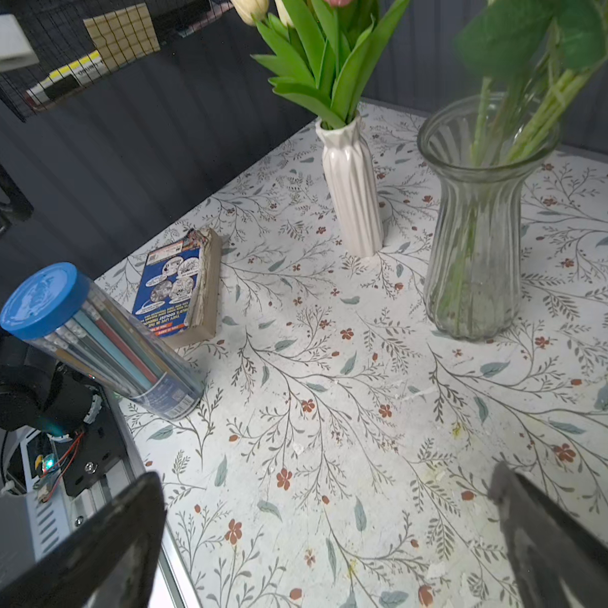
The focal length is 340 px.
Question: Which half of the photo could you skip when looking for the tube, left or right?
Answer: right

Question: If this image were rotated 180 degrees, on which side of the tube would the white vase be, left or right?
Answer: left

